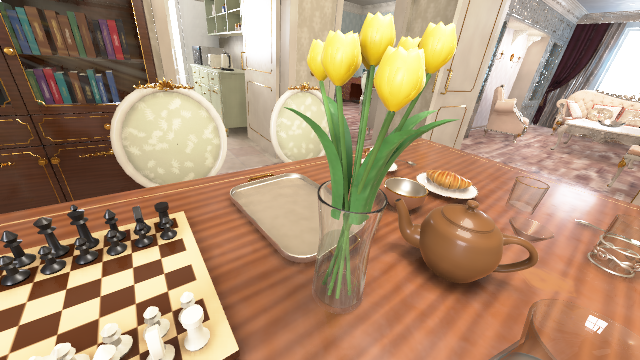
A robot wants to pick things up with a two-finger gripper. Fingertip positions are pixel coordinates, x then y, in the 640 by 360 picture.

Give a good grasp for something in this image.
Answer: [[33, 269], [68, 255]]

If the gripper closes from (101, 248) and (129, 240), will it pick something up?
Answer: Yes

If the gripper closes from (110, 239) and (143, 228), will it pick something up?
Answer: No

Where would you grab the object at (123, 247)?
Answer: [[99, 246], [130, 245]]

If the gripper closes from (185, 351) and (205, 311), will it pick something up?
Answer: Yes

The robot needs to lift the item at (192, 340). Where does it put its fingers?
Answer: [[174, 340], [214, 321]]

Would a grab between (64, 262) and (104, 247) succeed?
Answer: Yes

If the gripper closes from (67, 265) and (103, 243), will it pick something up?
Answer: No

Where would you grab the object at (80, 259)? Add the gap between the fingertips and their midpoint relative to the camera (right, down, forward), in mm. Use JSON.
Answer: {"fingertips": [[67, 260], [102, 247]], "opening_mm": 44, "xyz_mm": [-391, 123, 407]}

